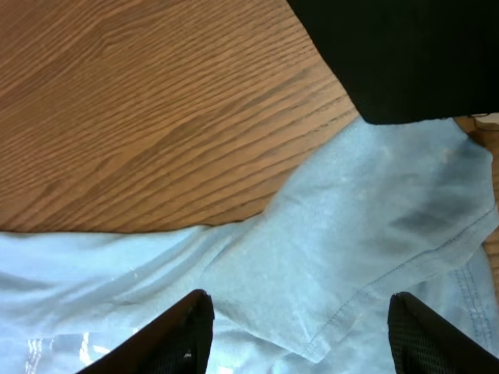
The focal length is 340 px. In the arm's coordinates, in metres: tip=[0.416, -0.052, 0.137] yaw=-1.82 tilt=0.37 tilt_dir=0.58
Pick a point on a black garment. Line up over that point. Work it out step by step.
Black garment: pixel (430, 58)
Where the gripper would land: (358, 202)
Error right in the picture: about 0.033 m
Error up in the picture: about 0.071 m
Picture right, in the arm's axes = (cos(yaw), sin(yaw)) = (cos(-1.82), sin(-1.82)) = (-0.247, -0.969)
Picture up, in the arm's axes = (-sin(yaw), cos(yaw)) = (0.969, -0.247)
Move = error right * picture right + error up * picture up = 0.033 * (-0.247, -0.969) + 0.071 * (0.969, -0.247) = (0.061, -0.050) m
New position = tip + move = (0.416, -0.052) + (0.061, -0.050) = (0.477, -0.102) m
Distance to move = sqrt(0.061^2 + (-0.050)^2) = 0.079 m
Lined up before moving (within 0.02 m)? 0.079 >= 0.02, so no
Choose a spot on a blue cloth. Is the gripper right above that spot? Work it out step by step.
Blue cloth: pixel (372, 228)
Where the gripper would land: (358, 202)
Error right in the picture: about 0.011 m
Error up in the picture: about -0.017 m
Picture right, in the arm's axes = (cos(yaw), sin(yaw)) = (cos(-1.82), sin(-1.82)) = (-0.247, -0.969)
Picture up, in the arm's axes = (-sin(yaw), cos(yaw)) = (0.969, -0.247)
Move = error right * picture right + error up * picture up = 0.011 * (-0.247, -0.969) + (-0.017) * (0.969, -0.247) = (-0.019, -0.006) m
New position = tip + move = (0.416, -0.052) + (-0.019, -0.006) = (0.397, -0.058) m
Distance to move = sqrt((-0.019)^2 + (-0.006)^2) = 0.01992 m
Lined up (within 0.02 m)? 0.01992 < 0.02, so yes
